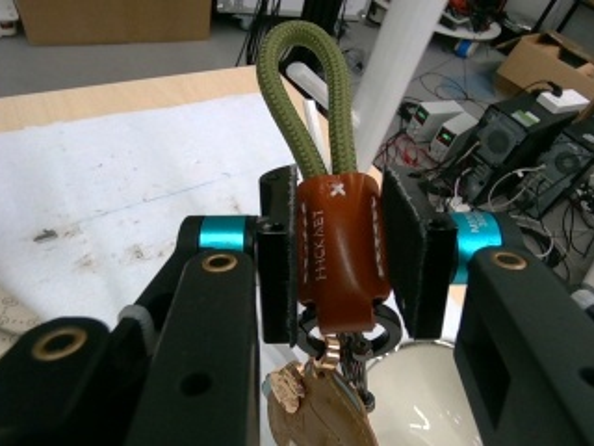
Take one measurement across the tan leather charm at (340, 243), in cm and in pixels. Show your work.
True size ~ 3.9 cm
Edges: (337, 176), (346, 331)
Size in the image = sqrt((346 - 337)**2 + (331 - 176)**2) = 155 px
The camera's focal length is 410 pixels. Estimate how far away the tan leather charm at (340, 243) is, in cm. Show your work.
Distance = focal length * true size / size in the image = 410 * 3.9 / 155 = 10.3 cm
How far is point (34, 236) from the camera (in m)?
0.315
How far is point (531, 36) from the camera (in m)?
2.106
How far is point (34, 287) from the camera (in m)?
0.290
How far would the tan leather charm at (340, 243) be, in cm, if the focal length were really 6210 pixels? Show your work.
Distance = focal length * true size / size in the image = 6210 * 3.9 / 155 = 156.3 cm
